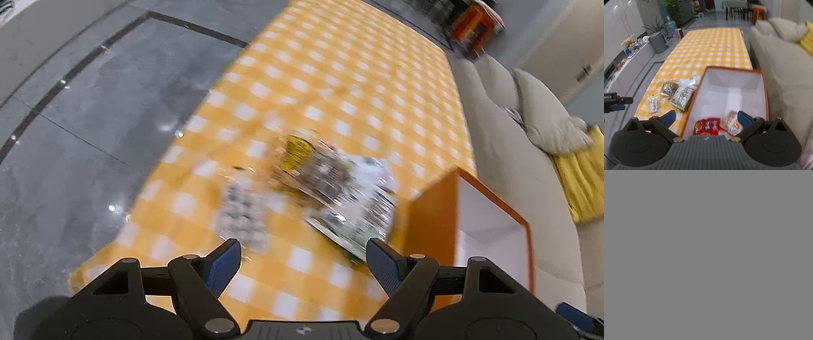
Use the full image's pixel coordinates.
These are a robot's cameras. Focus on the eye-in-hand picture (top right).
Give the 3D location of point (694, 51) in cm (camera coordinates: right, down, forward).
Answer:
(-8.8, -25.7, 65.8)

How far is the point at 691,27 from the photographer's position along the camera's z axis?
8.051 feet

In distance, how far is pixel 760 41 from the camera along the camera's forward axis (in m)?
0.743

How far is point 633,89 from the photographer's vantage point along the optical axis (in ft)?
3.710

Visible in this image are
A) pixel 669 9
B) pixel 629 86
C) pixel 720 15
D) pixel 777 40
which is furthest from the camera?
pixel 720 15

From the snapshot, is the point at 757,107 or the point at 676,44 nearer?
the point at 757,107

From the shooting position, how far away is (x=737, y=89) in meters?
0.404

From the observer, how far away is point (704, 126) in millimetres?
304

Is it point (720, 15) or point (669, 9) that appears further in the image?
point (720, 15)

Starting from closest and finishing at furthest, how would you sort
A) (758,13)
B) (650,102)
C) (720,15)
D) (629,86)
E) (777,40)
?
(650,102)
(777,40)
(629,86)
(758,13)
(720,15)

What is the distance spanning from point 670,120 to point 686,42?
2.736ft

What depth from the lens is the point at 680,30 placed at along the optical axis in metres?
1.771

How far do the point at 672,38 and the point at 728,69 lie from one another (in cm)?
221.7

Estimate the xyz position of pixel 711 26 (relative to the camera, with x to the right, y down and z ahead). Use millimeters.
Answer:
(116, -1676, 2295)

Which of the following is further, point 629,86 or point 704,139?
point 629,86

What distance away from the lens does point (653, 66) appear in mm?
1387

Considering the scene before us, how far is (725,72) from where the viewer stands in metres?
0.359

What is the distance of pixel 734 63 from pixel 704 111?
0.314 metres

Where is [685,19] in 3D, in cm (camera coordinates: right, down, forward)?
(-73.2, -231.9, 269.0)

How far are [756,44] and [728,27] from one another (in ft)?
5.786

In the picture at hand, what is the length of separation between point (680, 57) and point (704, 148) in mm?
665

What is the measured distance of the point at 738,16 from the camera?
9.682 ft

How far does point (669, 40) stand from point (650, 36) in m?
0.629
